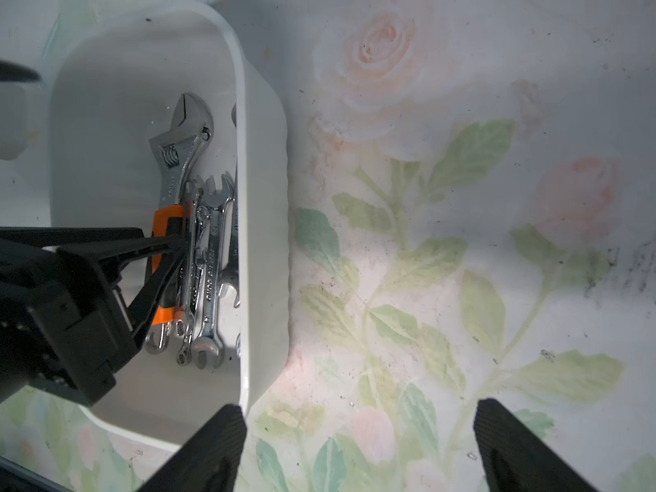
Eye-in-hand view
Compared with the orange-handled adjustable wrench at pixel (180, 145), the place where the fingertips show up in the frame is lower.
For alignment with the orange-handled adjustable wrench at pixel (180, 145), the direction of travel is left.
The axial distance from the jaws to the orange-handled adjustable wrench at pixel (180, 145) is 18.7 cm.
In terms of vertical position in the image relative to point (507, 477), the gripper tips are further up.
